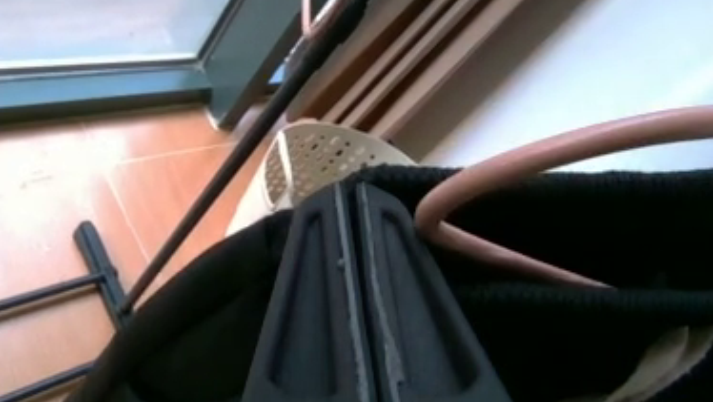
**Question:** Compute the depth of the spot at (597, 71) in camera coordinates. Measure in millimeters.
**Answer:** 1403 mm

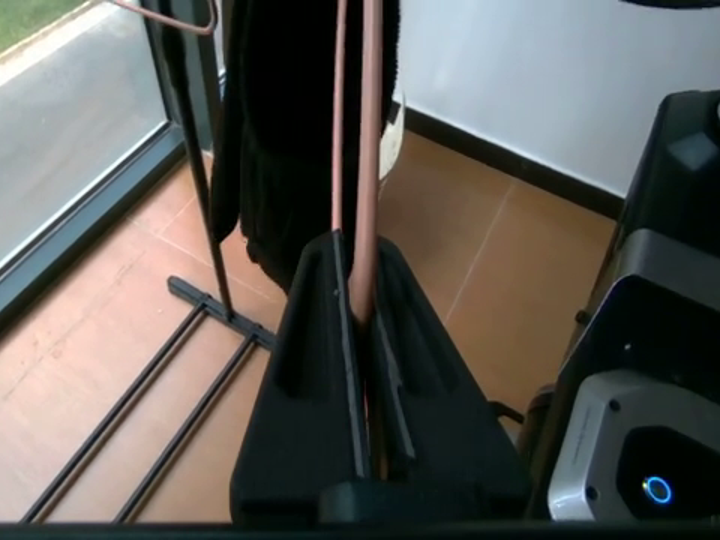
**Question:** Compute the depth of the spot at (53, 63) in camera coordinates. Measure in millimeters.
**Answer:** 1050 mm

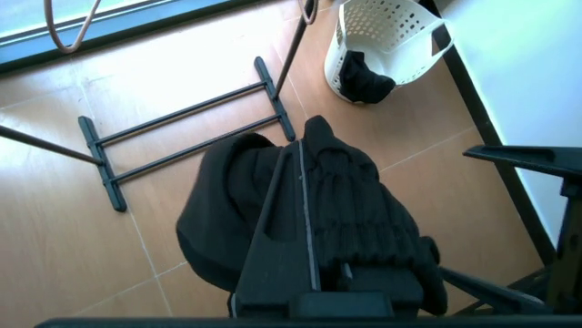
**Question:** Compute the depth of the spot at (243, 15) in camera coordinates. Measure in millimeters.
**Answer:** 1283 mm

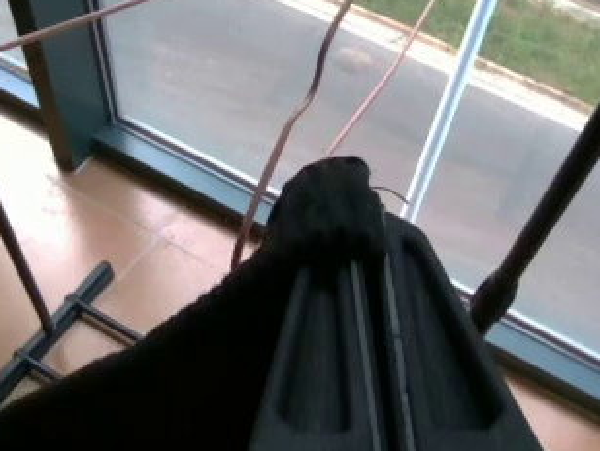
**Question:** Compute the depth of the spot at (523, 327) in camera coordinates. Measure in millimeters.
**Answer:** 1407 mm

